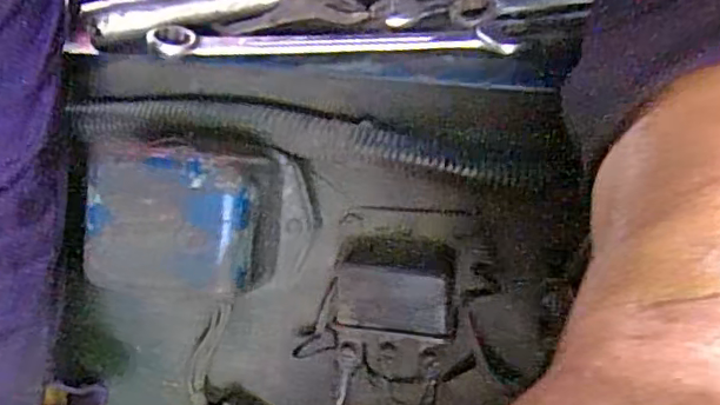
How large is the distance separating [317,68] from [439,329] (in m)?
0.12

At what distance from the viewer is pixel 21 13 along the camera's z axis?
23.0 cm

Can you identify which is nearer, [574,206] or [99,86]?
[574,206]

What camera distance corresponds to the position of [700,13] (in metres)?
0.23

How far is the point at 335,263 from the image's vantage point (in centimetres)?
30.0

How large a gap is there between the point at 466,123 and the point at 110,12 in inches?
6.66

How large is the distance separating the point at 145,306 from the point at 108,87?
0.332 ft

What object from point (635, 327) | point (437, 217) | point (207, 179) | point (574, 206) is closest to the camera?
point (635, 327)

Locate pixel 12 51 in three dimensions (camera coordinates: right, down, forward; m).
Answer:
(-0.123, -0.053, 0.232)

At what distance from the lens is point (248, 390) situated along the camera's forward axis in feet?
1.00

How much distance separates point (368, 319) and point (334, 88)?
101 mm

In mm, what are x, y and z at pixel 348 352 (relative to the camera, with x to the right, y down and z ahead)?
(-5, 62, 272)

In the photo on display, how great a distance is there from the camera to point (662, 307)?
0.13 m

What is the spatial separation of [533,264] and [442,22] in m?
0.12

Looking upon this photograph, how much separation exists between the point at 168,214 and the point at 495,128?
13.9 centimetres

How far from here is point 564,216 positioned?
264 millimetres

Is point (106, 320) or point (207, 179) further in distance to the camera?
point (106, 320)

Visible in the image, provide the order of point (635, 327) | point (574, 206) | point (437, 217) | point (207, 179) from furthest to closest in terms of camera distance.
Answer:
point (437, 217), point (574, 206), point (207, 179), point (635, 327)

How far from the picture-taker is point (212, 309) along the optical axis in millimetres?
306

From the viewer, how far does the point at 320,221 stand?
11.75 inches

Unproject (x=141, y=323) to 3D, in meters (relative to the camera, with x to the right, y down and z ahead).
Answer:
(-0.103, 0.057, 0.309)

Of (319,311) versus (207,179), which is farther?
(319,311)

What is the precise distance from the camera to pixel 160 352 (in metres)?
0.32
